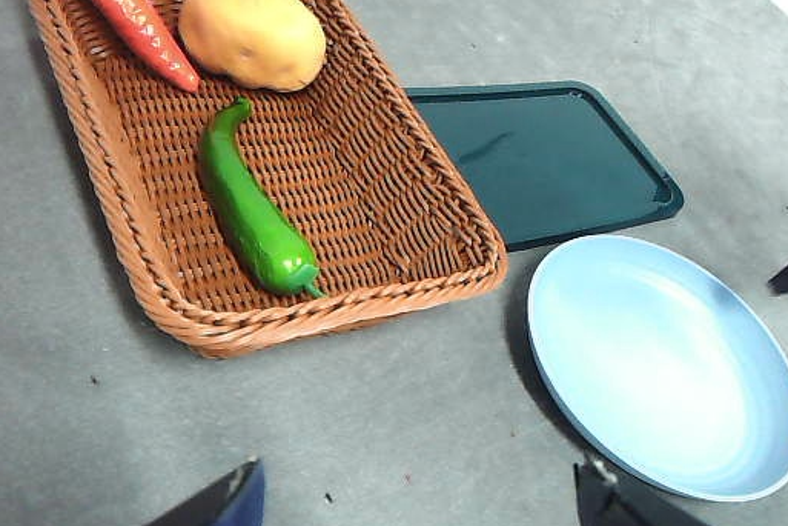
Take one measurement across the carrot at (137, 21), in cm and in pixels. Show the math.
Real size ≈ 2.6 cm
Opposite edges: (120, 37), (153, 8)
Size in pixels = sqrt((153 - 120)^2 + (37 - 8)^2) = 44 px
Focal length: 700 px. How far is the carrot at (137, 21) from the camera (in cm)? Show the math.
Depth = focal length * real size / size in pixels = 700 * 2.6 / 44 = 41.4 cm
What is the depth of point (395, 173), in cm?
43.0
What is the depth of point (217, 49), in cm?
42.7
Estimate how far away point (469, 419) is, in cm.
39.0
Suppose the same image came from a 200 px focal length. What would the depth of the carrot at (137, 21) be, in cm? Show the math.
Depth = focal length * real size / size in pixels = 200 * 2.6 / 44 = 11.8 cm
